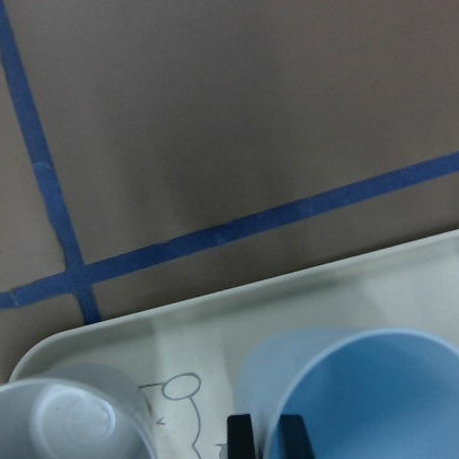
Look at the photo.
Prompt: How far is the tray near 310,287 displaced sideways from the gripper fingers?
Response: 2.9 centimeters right

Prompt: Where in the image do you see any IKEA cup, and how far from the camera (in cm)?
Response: 387,428, 20.8 centimeters

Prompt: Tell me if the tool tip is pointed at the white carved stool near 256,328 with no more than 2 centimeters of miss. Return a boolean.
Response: White carved stool not found

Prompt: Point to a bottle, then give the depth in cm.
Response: No bottle in this image

